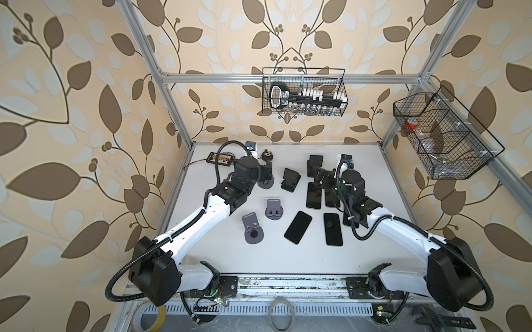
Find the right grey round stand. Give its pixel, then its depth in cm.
(274, 211), 90.0 cm
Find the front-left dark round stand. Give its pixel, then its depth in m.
(254, 233), 0.877 m
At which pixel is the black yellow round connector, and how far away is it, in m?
(266, 153), 1.147 m
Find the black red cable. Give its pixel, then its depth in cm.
(197, 161), 114.9 cm
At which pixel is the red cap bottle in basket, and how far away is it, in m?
(412, 122), 0.893 m
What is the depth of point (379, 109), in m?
1.079
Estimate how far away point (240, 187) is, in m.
0.596
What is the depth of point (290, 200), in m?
1.010
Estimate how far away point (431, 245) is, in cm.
45.1
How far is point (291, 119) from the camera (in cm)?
113.4
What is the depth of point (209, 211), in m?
0.512
